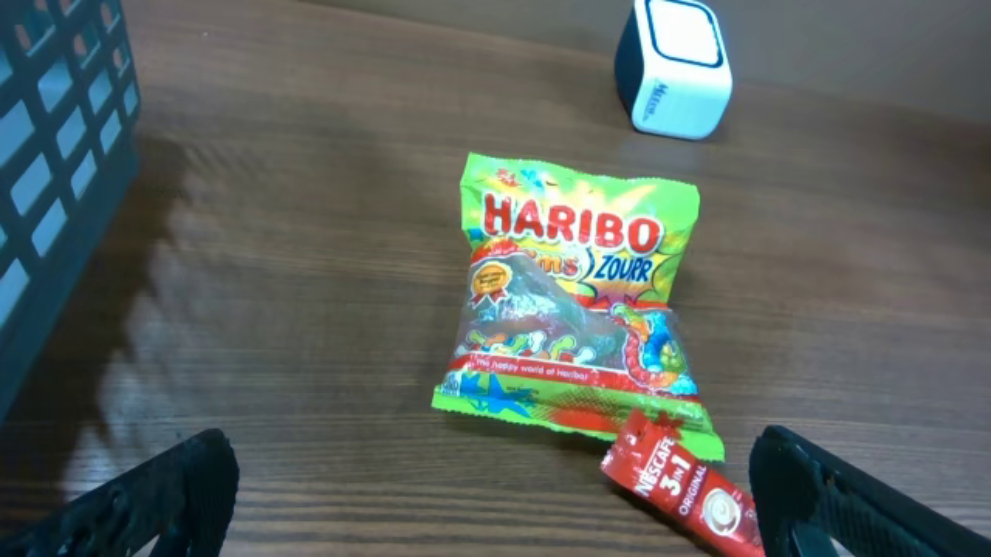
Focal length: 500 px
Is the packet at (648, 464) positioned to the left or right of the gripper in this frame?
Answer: right
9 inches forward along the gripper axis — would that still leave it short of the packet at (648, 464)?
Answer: no
